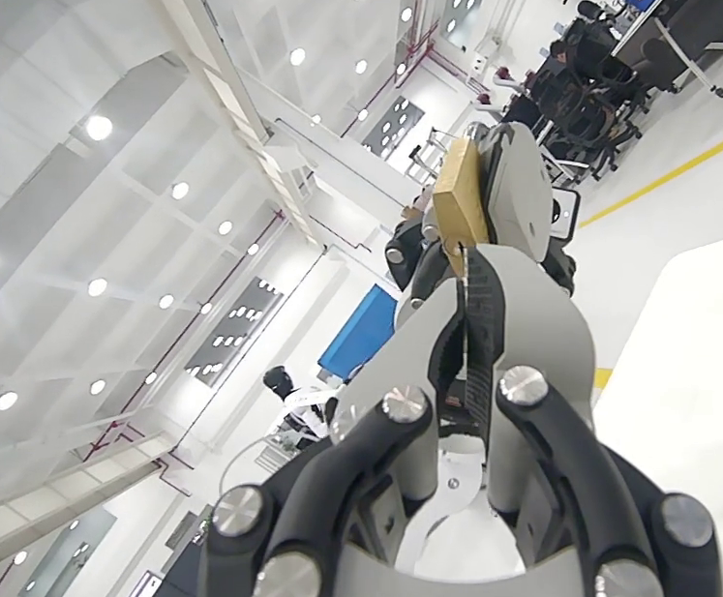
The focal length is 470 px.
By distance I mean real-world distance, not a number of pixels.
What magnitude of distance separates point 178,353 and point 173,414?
1.01m

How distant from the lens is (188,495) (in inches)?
295.80

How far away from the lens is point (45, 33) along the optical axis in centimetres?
346.9

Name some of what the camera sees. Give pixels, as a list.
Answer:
- key [455,267]
- padlock [460,201]

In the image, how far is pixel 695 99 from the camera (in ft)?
10.49

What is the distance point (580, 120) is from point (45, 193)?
510.9 cm

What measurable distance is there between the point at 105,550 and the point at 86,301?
11.944 feet

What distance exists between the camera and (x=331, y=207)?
23.875ft

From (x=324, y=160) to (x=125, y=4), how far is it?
2342 millimetres

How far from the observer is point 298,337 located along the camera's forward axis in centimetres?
760.6

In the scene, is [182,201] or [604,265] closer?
[604,265]

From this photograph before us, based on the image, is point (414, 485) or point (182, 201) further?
point (182, 201)

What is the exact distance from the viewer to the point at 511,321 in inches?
4.26

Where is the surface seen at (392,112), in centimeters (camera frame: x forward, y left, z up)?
(733.8, -50.1, 301.3)

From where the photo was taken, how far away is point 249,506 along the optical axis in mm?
88

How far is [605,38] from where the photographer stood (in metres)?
3.84

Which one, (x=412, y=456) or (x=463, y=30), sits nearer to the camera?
(x=412, y=456)

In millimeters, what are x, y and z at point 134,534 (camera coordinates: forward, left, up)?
(7141, 3223, -3346)
